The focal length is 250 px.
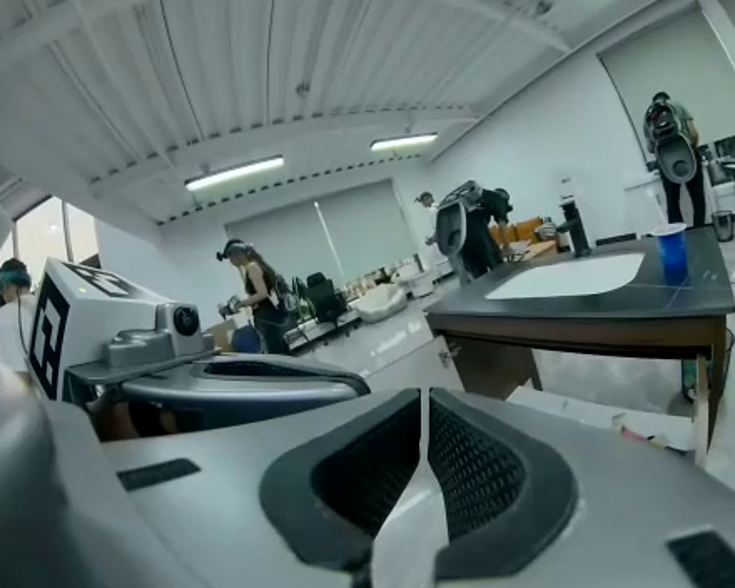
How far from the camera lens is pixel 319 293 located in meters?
4.437

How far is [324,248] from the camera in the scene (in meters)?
4.843

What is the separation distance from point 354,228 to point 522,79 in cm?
392.1

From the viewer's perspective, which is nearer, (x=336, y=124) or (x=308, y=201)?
(x=336, y=124)

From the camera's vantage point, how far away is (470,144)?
3.894 m

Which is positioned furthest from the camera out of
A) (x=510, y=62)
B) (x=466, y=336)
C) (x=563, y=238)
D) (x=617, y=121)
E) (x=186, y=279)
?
(x=186, y=279)

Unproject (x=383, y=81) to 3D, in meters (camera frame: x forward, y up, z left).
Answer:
(2.320, 2.409, -0.074)

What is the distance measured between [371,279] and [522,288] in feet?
14.784

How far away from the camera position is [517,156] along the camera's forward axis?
10.588 ft

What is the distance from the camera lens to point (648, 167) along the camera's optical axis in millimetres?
1679

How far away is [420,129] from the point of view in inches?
149.74

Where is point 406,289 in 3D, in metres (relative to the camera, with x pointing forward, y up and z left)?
(4.850, 0.075, -0.750)

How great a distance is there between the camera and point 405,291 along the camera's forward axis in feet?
15.935

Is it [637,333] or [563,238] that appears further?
[563,238]

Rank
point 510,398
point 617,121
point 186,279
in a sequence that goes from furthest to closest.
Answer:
point 186,279
point 617,121
point 510,398

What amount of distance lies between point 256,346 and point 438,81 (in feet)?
14.871

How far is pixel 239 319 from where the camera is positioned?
4.373 metres

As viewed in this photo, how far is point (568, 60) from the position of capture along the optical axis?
1.843 m

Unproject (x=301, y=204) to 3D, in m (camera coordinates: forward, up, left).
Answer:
(4.672, 1.664, 1.291)

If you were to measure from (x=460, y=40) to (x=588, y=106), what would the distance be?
1.973 m

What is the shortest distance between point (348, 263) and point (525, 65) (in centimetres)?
451.8

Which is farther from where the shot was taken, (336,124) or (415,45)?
(336,124)

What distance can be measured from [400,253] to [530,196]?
282.0 cm
